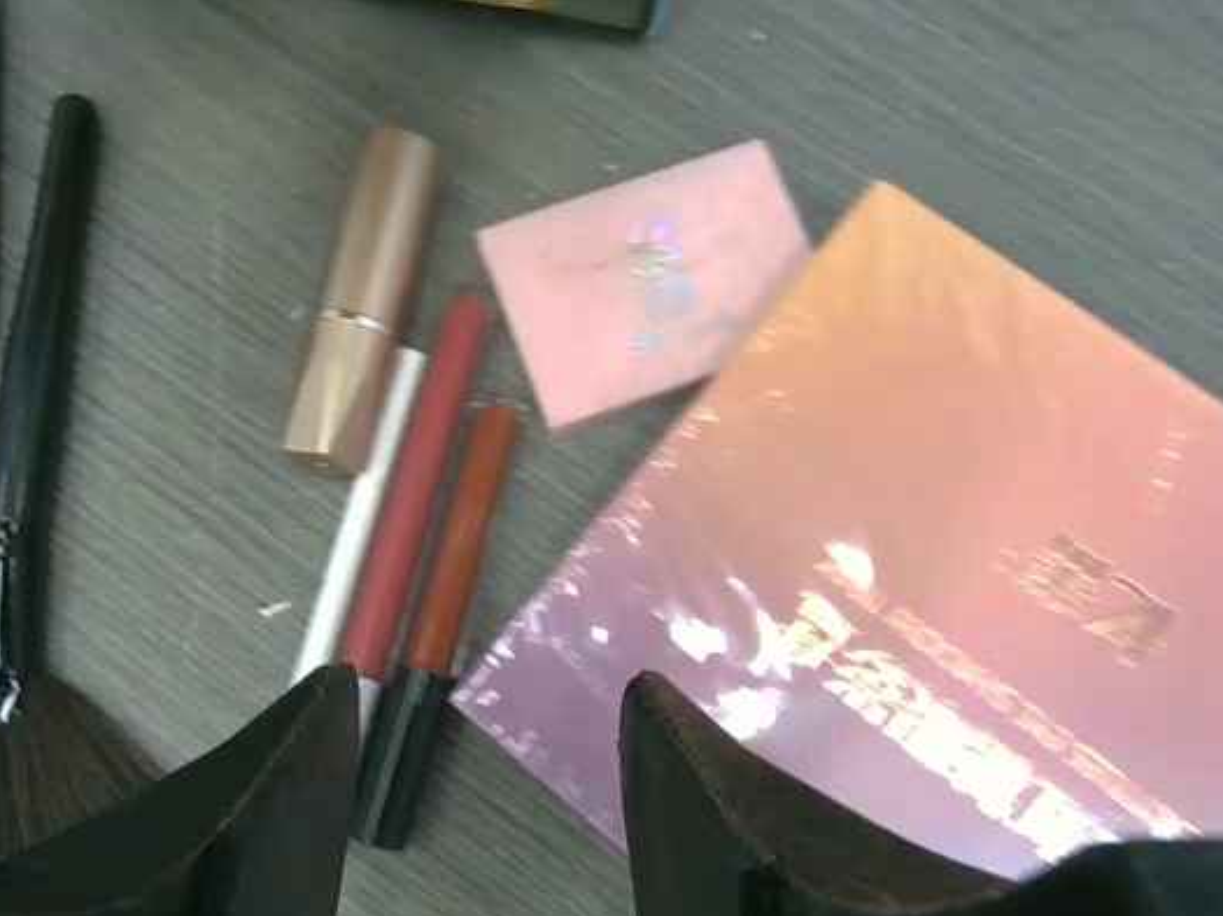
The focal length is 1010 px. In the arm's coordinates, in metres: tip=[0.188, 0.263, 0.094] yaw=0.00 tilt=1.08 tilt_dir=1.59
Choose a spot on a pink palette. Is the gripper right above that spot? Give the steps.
Pink palette: pixel (641, 271)
Going straight down, the gripper lands at: (493, 720)
Gap right in the picture ≈ 0.034 m
Gap up in the picture ≈ 0.103 m
Picture right, in the arm's axes = (cos(yaw), sin(yaw)) = (cos(0.00), sin(0.00)) = (1.000, 0.000)
Picture up, in the arm's axes = (-sin(yaw), cos(yaw)) = (0.000, 1.000)
Move = gap right * picture right + gap up * picture up = 0.034 * (1.000, 0.000) + 0.103 * (0.000, 1.000) = (0.034, 0.103) m
Goal = tip + move = (0.188, 0.263) + (0.034, 0.103) = (0.222, 0.366) m
Distance to move = sqrt(0.034^2 + 0.103^2) = 0.108 m
Lined up (within 0.02 m)? 0.108 >= 0.02, so no
